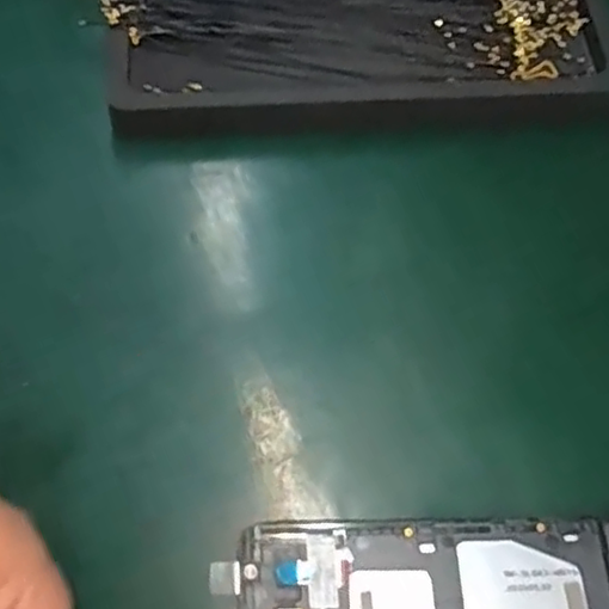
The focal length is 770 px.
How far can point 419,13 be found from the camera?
0.390 m

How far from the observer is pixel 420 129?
0.371 meters

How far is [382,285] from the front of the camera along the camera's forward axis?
0.337 meters

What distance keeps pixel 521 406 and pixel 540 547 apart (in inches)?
2.35

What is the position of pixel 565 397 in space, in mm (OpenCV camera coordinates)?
(105, 37, 316)

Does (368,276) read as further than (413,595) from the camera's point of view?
Yes

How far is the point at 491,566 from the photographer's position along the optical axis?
0.900 feet

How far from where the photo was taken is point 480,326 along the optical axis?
0.326 metres

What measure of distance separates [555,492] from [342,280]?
4.74 inches

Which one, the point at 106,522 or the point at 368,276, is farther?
the point at 368,276

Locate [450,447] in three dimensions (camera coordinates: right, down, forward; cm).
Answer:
(5.9, 5.8, 31.7)

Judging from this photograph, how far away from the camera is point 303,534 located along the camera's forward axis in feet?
0.903

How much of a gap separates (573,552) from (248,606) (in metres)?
0.115

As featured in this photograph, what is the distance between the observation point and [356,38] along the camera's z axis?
385 mm

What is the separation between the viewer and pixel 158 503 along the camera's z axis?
0.964 ft

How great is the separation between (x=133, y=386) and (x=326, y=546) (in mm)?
103

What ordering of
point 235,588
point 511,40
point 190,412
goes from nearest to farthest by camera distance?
point 235,588
point 190,412
point 511,40

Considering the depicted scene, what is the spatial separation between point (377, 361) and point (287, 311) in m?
0.044

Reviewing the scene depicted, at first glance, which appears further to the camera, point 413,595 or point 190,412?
point 190,412

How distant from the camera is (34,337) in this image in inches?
12.61

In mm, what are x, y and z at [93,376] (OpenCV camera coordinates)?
(-88, 30, 317)

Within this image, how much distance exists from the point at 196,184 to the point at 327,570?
17.9 cm

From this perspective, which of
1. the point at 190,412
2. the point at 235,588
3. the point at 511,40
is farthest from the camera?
the point at 511,40
